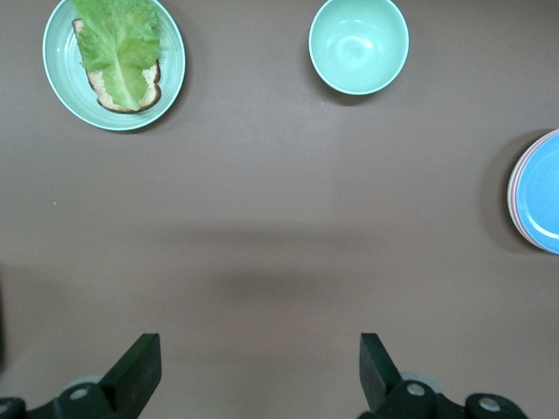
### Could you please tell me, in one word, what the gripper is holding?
Nothing

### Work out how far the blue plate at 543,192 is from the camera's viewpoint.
Approx. 52.4 cm.

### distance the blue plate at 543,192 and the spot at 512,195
Approx. 5.6 cm.

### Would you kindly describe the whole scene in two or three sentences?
A plain grey-brown surface is seen from above, with a slice of bread topped with a green leaf on a mint plate at the upper left and an empty mint bowl at the top. A stack of plates with a blue one on top is partly visible at the right edge. Two dark gripper fingers reach in from the bottom of the view.

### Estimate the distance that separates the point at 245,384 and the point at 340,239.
Approx. 29.9 cm.

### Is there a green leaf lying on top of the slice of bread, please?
Yes, a green leaf is lying on top of the bread.

